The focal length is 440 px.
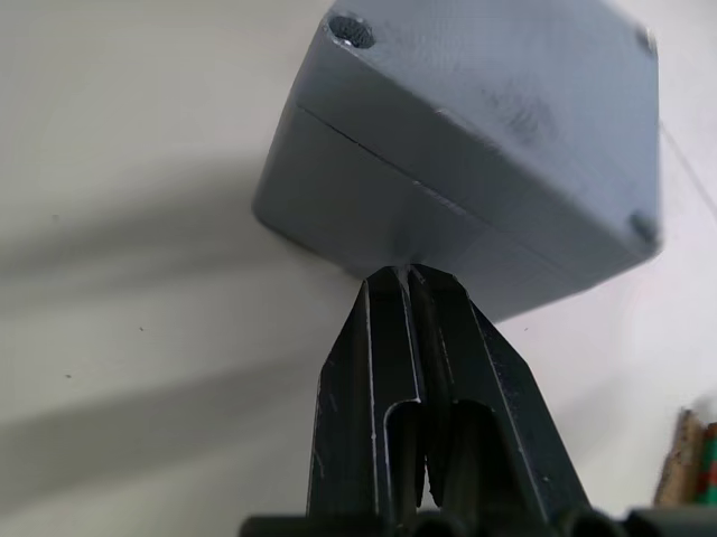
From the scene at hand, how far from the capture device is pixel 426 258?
0.096m

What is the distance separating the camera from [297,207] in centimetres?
9.7

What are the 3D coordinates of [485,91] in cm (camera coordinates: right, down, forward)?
(2.1, -3.0, 7.4)

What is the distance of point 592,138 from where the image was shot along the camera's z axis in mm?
82

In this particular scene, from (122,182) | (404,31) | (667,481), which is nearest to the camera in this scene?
(404,31)

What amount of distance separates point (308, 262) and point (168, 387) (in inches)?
1.62

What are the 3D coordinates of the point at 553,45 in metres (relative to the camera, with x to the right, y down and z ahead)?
(0.040, -0.046, 0.090)

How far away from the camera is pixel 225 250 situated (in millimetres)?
101

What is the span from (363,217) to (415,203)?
0.013 meters

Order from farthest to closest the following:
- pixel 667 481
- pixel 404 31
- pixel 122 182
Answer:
pixel 667 481 > pixel 122 182 > pixel 404 31

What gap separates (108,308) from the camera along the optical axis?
0.088m

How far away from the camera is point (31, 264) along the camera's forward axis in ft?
0.280

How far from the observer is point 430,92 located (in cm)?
6.8

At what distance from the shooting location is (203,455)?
0.085 meters

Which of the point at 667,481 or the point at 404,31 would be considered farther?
the point at 667,481

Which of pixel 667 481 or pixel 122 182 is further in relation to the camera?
pixel 667 481

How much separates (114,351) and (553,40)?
109 mm

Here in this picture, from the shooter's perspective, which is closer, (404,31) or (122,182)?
(404,31)

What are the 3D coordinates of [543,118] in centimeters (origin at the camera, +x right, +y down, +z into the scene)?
(3.2, -2.6, 7.7)

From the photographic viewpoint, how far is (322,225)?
0.100m

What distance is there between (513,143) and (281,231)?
0.060 meters

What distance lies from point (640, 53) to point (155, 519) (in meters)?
0.147

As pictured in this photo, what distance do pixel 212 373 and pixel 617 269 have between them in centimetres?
8.2
